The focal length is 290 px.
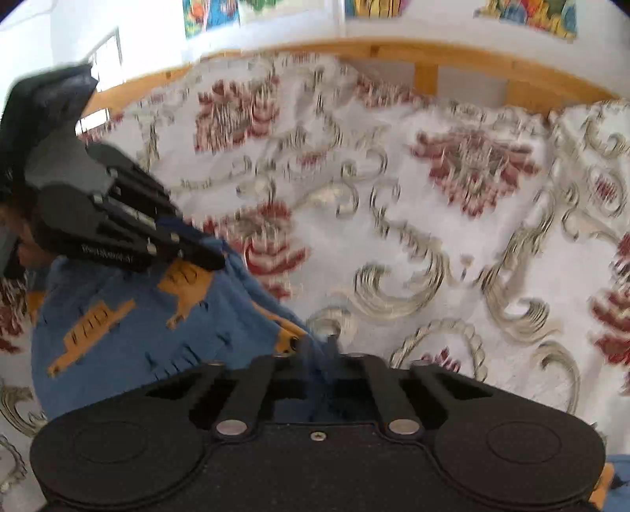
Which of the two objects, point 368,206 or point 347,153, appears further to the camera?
point 347,153

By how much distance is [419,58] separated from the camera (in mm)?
450

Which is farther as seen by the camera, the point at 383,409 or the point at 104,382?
the point at 104,382

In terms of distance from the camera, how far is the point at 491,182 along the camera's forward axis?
0.270 m

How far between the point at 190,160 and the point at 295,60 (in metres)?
0.290

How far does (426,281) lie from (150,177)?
232 millimetres

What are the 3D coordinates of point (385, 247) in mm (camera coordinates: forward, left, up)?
(243, -56, 20)

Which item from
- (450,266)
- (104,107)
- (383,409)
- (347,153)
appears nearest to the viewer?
(383,409)

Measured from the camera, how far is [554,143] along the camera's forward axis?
267mm

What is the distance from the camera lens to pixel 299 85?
0.422 meters

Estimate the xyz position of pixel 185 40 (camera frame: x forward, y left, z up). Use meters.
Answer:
(0.677, 0.446, 0.766)

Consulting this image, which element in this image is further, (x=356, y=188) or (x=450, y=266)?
(x=356, y=188)

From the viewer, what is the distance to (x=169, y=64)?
760mm

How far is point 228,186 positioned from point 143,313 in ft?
0.672

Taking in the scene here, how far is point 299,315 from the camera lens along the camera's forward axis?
195 millimetres

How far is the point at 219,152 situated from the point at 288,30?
479mm

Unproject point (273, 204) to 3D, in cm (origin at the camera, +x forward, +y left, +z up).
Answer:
(31.4, 5.0, 7.3)

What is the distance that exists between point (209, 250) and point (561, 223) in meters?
0.321

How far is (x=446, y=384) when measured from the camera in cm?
7.7

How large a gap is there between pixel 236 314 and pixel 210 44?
91.4 cm

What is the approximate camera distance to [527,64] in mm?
344

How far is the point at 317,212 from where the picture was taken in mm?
302

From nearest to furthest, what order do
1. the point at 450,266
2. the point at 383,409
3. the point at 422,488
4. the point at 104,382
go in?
the point at 422,488 < the point at 383,409 < the point at 104,382 < the point at 450,266
